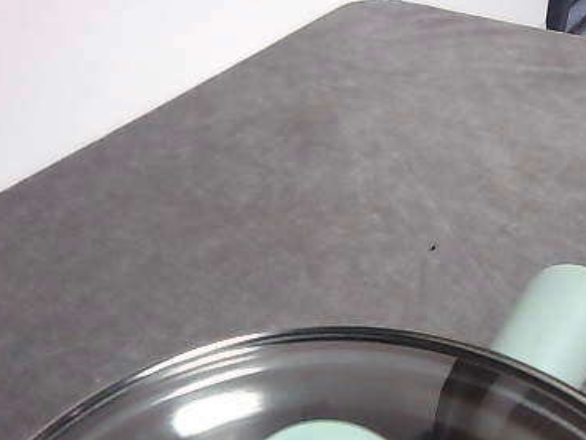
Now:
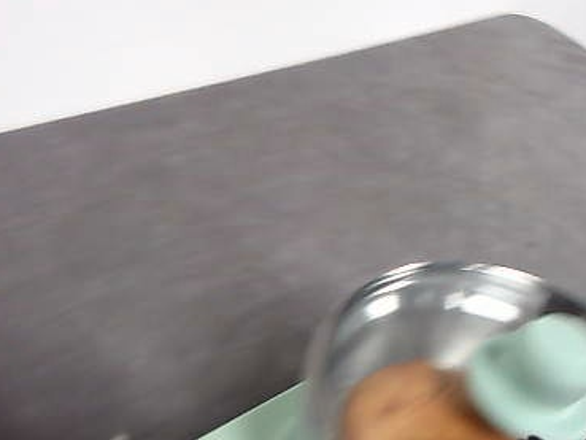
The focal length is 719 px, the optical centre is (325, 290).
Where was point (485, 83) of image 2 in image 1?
[332, 83]
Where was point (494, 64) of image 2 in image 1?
[339, 59]
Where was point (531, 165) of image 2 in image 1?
[408, 154]
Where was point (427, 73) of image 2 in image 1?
[262, 95]
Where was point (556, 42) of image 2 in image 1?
[404, 13]
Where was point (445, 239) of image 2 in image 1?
[320, 279]
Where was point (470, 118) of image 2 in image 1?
[323, 126]
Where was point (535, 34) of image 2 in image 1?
[379, 13]
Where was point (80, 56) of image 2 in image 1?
out of view
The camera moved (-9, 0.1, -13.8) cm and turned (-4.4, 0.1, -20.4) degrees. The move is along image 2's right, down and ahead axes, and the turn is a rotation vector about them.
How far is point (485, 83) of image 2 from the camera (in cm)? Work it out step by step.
Same point in image 1: (332, 83)
Lens distortion: small
Without the rotation = (332, 83) rotated by (4.4, -0.1, 20.4) degrees = (414, 39)
Parallax in x = 414 − 485 = -71 px
Pixels from centre = 414 − 325 = 89 px
Depth = (focal length × move right − pixels from centre × move ahead) ÷ parallax = (719 × (-9) − 89 × (-13.8)) ÷ (-71) = (-6471 − (-1228.2)) ÷ (-71) = -5242.8 ÷ (-71) = 73.8 cm
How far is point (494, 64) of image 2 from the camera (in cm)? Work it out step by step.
Same point in image 1: (339, 59)
Lens distortion: small
Without the rotation = (339, 59) rotated by (4.4, -0.1, 20.4) degrees = (430, 18)
Parallax in x = 430 − 494 = -64 px
Pixels from centre = 430 − 325 = 105 px
Depth = (focal length × move right − pixels from centre × move ahead) ÷ parallax = (719 × (-9) − 105 × (-13.8)) ÷ (-64) = (-6471 − (-1449)) ÷ (-64) = -5022 ÷ (-64) = 78.5 cm
